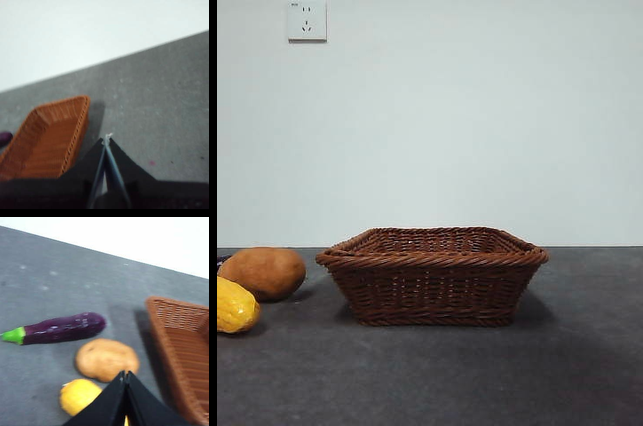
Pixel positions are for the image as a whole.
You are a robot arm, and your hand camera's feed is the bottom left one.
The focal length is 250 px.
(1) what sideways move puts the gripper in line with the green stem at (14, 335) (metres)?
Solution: Left: 0.161 m.
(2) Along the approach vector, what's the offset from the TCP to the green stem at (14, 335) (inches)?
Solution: 8.7 in.
